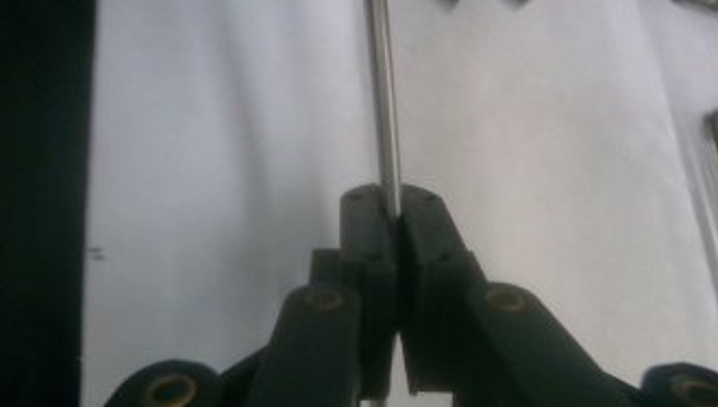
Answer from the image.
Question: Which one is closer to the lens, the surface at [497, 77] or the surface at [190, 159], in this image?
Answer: the surface at [190, 159]

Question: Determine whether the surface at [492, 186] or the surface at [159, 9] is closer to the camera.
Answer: the surface at [159, 9]

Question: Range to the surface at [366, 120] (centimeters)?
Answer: 13.5 cm

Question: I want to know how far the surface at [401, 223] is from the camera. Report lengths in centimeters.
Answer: 9.0 cm

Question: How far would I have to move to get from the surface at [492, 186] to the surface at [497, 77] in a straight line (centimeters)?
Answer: 4.0 cm

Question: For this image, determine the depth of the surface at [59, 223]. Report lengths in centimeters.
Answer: 9.6 cm

